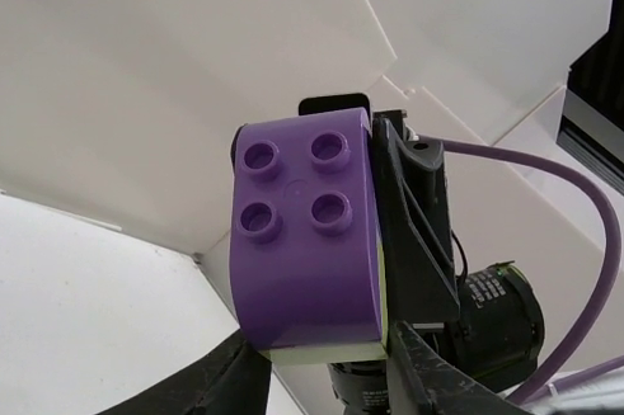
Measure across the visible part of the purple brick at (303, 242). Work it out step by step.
True size ≈ 5.6 cm
Edges: (294, 118), (311, 345)
Size in pixels = sqrt((311 - 294)^2 + (345 - 118)^2) = 228 px
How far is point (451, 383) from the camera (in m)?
0.09
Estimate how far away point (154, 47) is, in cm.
62.7
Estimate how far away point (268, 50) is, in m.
0.75
